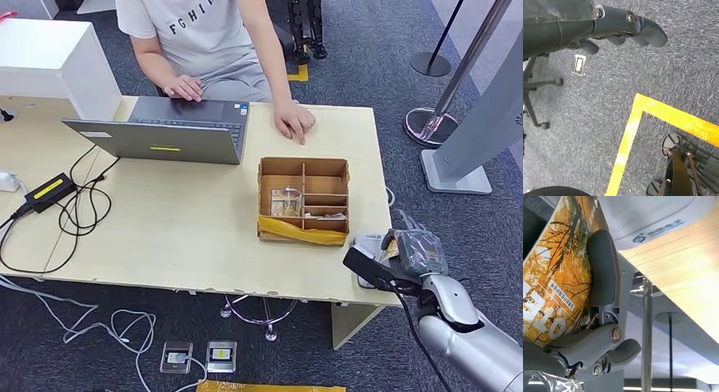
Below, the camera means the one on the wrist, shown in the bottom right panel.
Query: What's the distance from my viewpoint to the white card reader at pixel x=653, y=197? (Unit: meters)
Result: 0.144 m or so.
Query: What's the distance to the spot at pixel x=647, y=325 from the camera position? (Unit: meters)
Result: Its depth is about 1.591 m.
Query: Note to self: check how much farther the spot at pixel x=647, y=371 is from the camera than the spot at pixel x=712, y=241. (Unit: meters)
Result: 1.264 m farther.
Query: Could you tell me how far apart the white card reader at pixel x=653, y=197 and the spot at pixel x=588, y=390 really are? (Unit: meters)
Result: I get 1.130 m.
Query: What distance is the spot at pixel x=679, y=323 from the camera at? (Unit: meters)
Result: I'd estimate 2.391 m.
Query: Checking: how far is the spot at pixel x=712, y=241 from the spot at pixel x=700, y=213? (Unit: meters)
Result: Around 0.065 m, point to point.
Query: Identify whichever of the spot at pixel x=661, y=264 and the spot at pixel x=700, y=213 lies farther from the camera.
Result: Looks like the spot at pixel x=661, y=264.
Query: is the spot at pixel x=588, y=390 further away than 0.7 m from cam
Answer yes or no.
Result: yes
